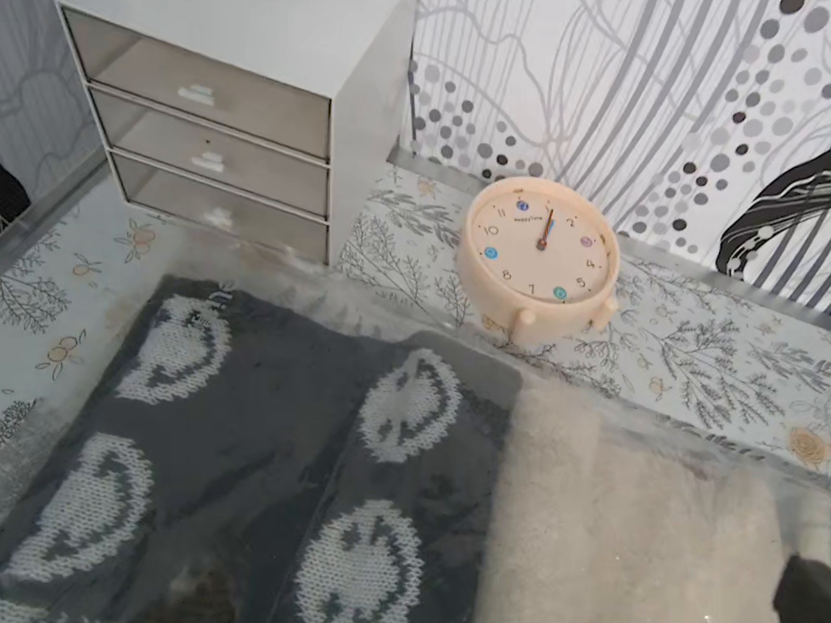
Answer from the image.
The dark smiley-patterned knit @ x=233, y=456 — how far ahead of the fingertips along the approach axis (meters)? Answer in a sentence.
The dark smiley-patterned knit @ x=233, y=456 lies ahead of the gripper tips, along the gripper axis, by 0.188m.
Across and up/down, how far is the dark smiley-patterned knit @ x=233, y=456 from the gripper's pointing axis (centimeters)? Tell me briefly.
Move the gripper 15.1cm to the left and 15.6cm down.
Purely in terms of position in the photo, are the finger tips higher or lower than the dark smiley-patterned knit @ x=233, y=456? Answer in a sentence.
In the photo, the finger tips appear lower than the dark smiley-patterned knit @ x=233, y=456.
